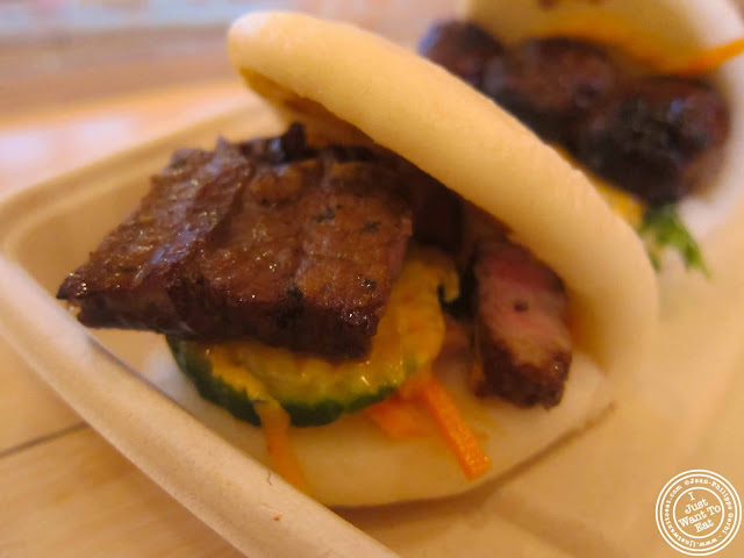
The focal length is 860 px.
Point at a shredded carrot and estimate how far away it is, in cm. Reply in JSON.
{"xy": [453, 429], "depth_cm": 15.8}
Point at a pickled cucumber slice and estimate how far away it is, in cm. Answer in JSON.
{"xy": [321, 376], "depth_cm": 15.2}
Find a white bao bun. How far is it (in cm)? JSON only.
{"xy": [491, 184], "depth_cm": 14.0}
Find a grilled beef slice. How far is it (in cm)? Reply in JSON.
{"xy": [254, 248], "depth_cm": 14.9}
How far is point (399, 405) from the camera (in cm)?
16.1
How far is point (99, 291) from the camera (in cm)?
14.3
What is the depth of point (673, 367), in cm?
19.5
